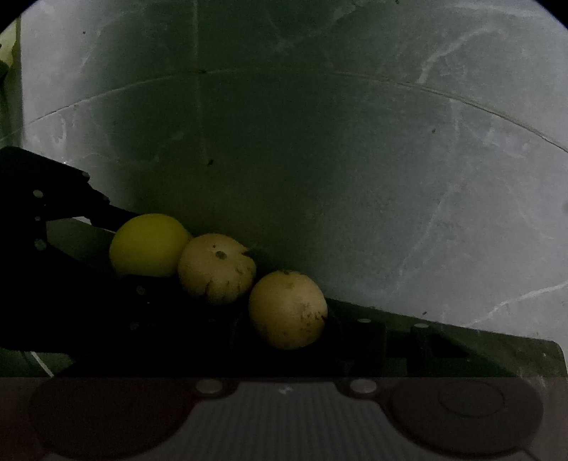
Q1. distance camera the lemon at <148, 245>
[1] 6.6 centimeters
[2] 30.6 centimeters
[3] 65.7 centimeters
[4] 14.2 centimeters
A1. [4]

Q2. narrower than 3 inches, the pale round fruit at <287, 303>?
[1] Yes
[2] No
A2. [1]

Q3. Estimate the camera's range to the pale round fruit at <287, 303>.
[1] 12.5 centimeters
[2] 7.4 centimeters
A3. [1]

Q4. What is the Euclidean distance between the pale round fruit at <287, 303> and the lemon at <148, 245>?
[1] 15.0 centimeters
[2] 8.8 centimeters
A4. [2]

